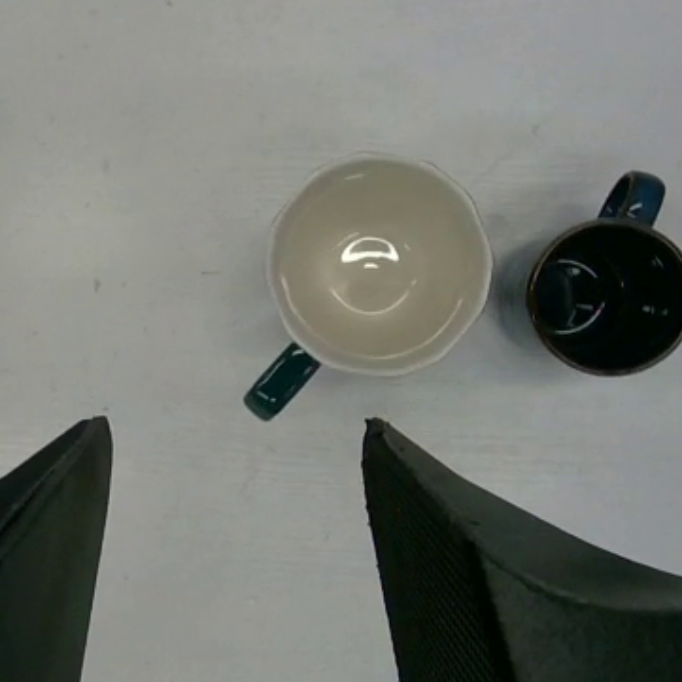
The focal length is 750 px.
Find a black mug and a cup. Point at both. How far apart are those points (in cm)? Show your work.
Black mug: at (607, 293), depth ≈ 35.1 cm
Cup: at (376, 299), depth ≈ 36.4 cm
Offset in the image plane ≈ 10.7 cm
Depth offset = 36.4 − 35.1 = 1.3 cm
Straight-line distance = √(offset in the image plane² + depth offset²) = √(10.7² + 1.3²) = 10.8 cm
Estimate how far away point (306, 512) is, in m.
0.389
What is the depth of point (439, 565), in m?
0.087
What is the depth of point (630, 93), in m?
0.364
